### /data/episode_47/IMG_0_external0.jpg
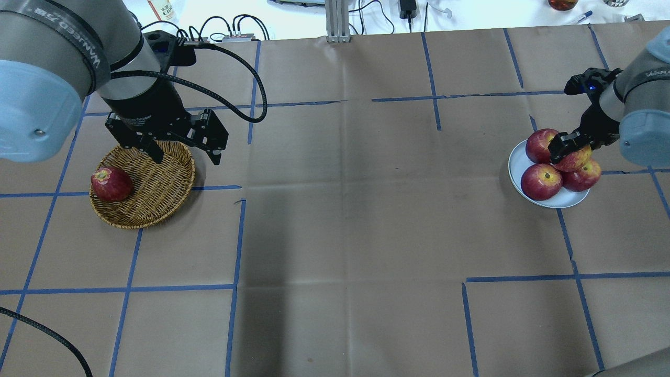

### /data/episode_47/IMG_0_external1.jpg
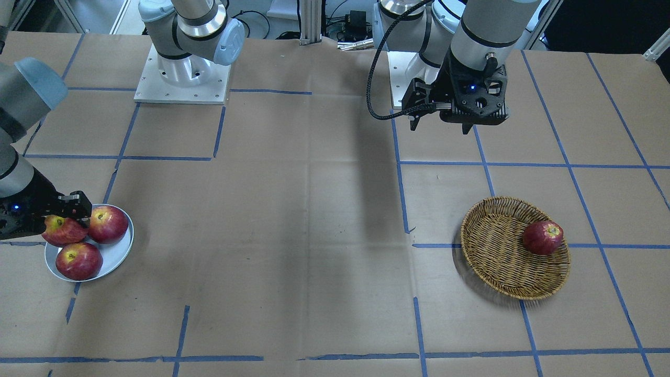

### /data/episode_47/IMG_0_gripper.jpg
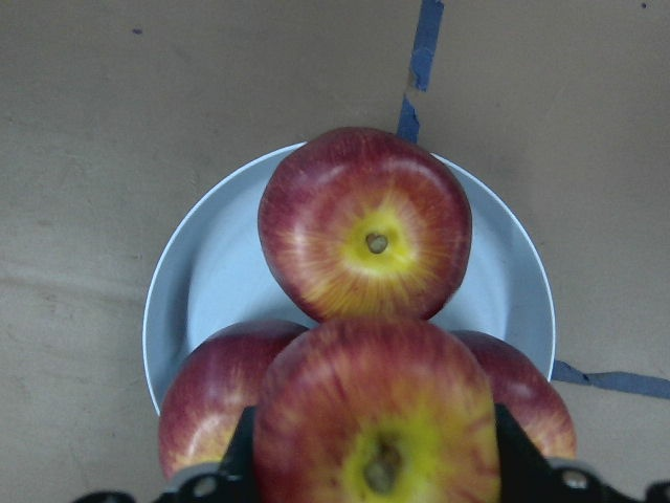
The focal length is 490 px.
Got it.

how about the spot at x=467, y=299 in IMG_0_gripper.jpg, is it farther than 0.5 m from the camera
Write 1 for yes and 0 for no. 0
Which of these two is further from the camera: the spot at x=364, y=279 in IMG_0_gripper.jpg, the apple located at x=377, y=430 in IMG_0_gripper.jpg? spot at x=364, y=279 in IMG_0_gripper.jpg
